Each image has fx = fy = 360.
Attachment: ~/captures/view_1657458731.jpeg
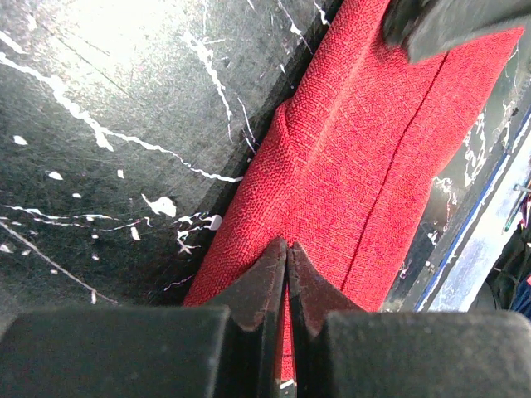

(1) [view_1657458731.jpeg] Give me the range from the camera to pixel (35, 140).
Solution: 3.1 inches.
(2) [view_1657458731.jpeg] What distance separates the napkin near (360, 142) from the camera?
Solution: 6.2 inches.
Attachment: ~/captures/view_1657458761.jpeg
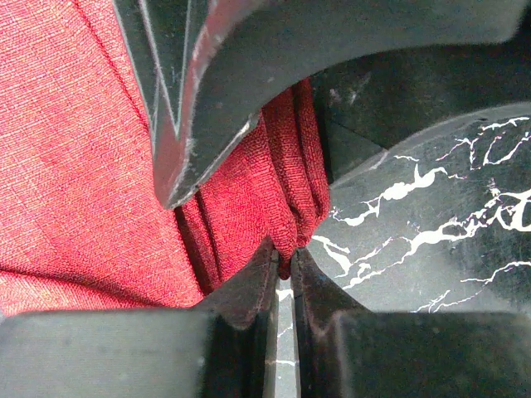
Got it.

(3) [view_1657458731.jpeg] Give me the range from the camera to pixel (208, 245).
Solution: 5.0 inches.
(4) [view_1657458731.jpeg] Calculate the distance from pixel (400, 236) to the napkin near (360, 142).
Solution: 3.1 inches.
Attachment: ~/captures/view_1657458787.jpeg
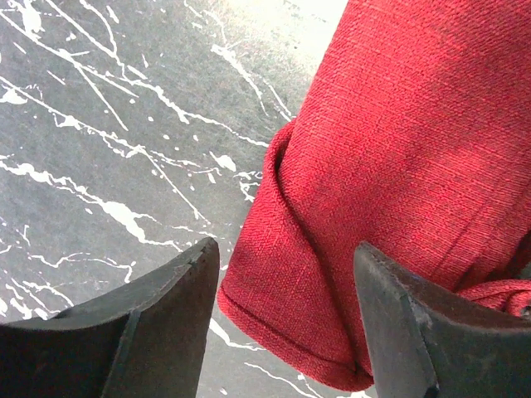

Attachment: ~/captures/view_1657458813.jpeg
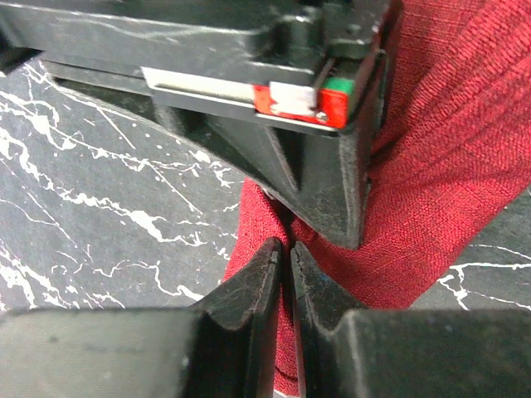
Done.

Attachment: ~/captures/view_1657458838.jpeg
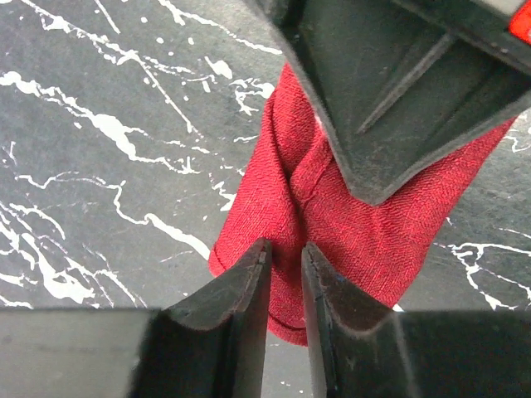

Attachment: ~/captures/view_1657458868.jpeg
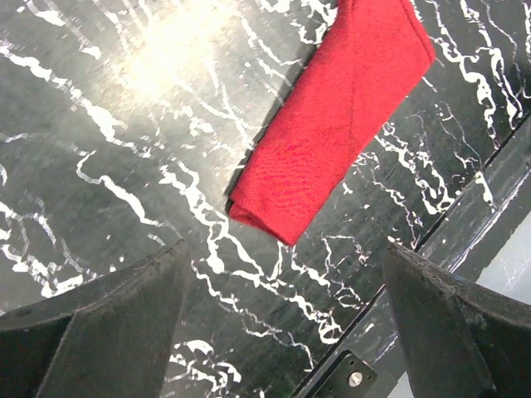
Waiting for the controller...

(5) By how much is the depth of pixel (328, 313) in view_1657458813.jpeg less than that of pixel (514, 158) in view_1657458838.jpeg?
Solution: 2.3 inches.
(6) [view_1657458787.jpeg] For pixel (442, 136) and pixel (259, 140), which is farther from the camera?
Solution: Pixel (259, 140).
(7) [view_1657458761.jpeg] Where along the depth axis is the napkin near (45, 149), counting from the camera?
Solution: 6.1 inches.
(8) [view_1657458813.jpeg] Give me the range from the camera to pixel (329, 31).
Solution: 2.7 inches.
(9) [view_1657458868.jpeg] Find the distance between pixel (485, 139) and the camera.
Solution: 17.6 inches.
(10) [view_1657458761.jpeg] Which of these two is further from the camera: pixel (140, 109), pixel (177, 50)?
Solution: Pixel (140, 109).
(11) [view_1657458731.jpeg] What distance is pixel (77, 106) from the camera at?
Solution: 3.2 inches.
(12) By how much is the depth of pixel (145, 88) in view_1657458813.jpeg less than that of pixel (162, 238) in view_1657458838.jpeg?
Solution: 4.1 inches.
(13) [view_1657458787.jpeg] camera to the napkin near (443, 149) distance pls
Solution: 4.9 inches.
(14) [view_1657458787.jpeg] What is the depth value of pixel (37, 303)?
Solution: 9.5 inches.
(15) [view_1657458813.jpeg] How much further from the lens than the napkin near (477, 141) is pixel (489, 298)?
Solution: 1.5 inches.
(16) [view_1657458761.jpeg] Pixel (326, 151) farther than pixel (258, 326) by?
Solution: 3.1 inches.
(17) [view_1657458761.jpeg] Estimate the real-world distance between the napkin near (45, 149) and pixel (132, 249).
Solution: 2.2 inches.
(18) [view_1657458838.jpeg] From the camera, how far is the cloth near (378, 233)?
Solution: 5.5 inches.
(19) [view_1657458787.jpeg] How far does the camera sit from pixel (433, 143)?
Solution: 4.8 inches.
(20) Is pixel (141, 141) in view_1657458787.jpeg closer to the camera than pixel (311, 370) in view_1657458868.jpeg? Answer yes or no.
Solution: Yes.
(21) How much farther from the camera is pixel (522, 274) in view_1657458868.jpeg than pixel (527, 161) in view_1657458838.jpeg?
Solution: 15.6 inches.
